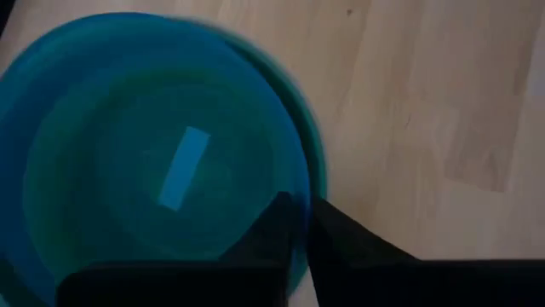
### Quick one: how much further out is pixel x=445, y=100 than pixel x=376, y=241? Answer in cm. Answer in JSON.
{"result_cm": 14.8}

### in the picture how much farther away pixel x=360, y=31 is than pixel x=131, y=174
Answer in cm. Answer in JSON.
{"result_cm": 8.0}

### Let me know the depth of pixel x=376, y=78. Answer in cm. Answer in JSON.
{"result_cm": 22.3}

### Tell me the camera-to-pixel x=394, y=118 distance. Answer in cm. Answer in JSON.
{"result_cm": 21.7}

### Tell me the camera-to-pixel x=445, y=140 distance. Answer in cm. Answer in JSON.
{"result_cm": 21.0}

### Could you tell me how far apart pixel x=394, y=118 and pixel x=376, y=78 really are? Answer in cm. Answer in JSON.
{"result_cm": 3.6}

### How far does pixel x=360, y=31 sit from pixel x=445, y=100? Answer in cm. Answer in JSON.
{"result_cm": 8.8}

